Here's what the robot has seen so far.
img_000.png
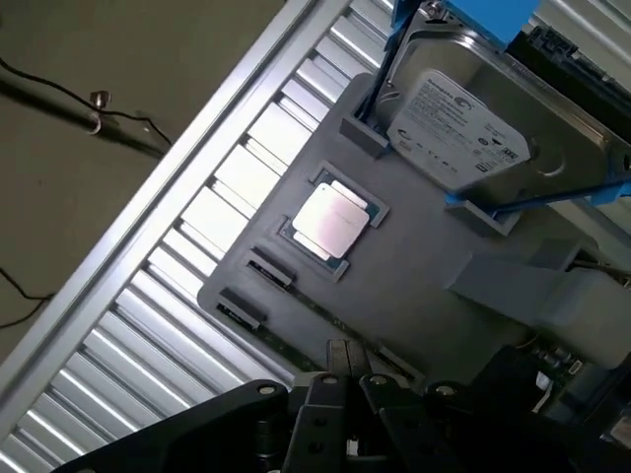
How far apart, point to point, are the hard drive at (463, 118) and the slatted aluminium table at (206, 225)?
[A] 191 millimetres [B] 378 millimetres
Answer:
A
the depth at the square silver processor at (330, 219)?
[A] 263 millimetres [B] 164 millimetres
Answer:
A
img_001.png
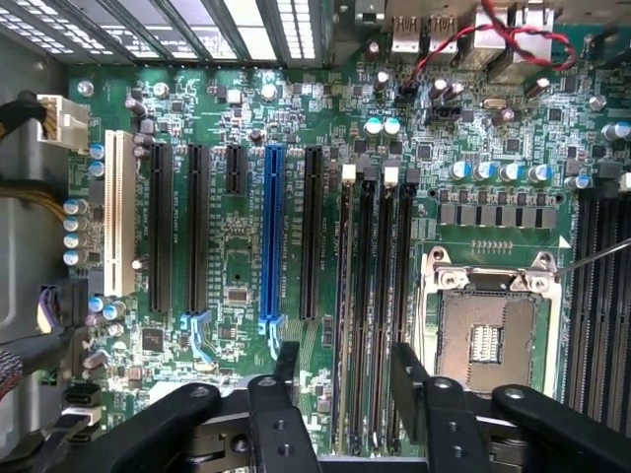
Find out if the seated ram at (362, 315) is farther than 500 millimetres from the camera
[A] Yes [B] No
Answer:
B
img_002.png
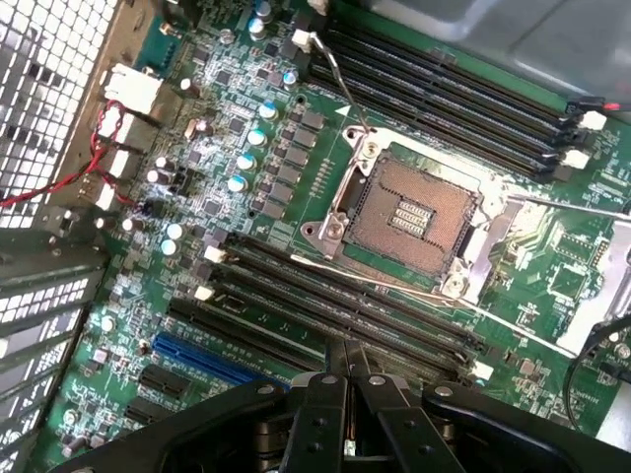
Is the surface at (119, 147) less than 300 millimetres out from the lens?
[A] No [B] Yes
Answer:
B
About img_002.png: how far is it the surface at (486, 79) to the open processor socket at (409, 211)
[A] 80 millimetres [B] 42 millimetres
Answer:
A
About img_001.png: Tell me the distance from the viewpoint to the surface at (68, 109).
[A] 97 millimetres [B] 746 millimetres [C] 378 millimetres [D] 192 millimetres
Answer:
D
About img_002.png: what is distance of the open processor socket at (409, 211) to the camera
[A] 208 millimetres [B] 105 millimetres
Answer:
A
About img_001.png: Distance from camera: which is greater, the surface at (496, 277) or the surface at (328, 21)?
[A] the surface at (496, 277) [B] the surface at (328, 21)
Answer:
A
